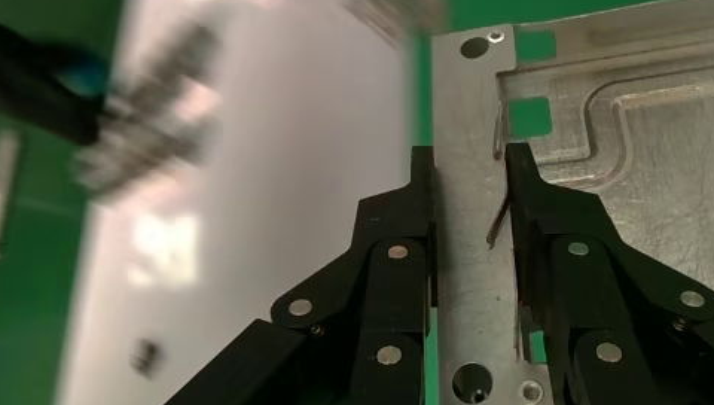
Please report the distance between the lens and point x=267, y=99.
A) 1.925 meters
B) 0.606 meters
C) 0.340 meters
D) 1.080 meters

B

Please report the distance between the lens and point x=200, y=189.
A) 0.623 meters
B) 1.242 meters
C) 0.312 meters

A

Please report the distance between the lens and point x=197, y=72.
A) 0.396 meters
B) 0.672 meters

B

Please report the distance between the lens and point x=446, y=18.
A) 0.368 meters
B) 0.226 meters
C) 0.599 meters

A

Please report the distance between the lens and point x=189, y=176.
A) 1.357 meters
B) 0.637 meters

B

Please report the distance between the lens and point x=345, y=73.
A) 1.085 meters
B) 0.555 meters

B

